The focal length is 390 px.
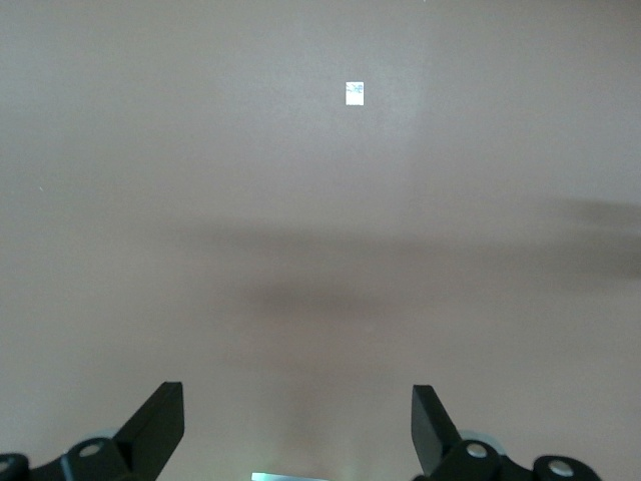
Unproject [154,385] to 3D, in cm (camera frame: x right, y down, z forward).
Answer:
(-28.0, 23.3, 64.0)

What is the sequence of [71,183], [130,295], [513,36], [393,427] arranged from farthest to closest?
[393,427], [130,295], [71,183], [513,36]

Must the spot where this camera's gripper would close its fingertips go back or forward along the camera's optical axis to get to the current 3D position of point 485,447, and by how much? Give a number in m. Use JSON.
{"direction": "back", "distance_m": 0.059}

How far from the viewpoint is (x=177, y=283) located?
0.593m

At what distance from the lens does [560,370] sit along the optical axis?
616mm

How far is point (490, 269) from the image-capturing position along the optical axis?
57.7 cm

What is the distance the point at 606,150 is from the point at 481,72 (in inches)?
8.17

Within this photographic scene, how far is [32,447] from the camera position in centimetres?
67.7

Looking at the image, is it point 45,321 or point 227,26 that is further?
point 45,321

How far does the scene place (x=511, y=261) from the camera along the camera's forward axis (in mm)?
573

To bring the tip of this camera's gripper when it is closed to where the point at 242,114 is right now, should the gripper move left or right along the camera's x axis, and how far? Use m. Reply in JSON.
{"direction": "left", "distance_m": 0.100}

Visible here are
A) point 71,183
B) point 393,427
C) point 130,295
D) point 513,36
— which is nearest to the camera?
point 513,36

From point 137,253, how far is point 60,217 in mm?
122

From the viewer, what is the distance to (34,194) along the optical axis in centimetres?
56.2

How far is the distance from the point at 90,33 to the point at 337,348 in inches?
22.06

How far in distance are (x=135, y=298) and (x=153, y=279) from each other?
0.148 feet

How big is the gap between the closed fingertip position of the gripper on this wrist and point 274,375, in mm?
494

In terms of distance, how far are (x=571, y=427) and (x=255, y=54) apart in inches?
29.96

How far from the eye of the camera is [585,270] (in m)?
0.574

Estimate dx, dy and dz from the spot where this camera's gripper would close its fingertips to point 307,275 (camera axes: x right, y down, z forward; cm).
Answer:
(-1.3, -1.7, 42.1)

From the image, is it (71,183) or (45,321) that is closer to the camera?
(71,183)

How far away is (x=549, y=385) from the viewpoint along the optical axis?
0.623 meters

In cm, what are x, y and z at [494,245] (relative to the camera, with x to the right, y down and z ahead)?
(25.0, 0.0, 56.8)

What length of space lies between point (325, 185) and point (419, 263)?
0.591ft

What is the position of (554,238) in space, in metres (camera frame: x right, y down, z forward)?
(0.337, -0.009, 0.563)

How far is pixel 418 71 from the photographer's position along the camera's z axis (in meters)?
0.510

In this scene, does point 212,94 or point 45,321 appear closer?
point 212,94
